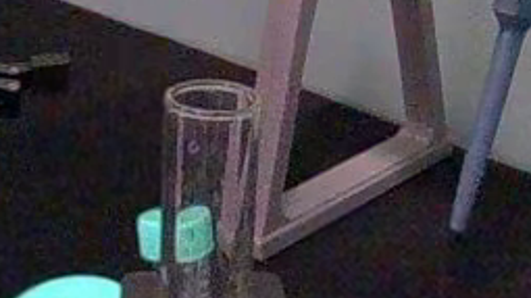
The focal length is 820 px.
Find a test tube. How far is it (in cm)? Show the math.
Position in the image: (207, 194)
Edge pixels: (160, 270), (248, 273)
Size in pixels = sqrt((248 - 160)**2 + (273 - 270)**2) = 88 px
Real size ~ 1.5 cm
Distance from the camera = focal length * real size / size in pixels = 820 * 1.5 / 88 = 14.0 cm
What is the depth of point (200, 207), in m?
0.135
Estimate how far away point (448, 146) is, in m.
0.504
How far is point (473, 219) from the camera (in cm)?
43.8
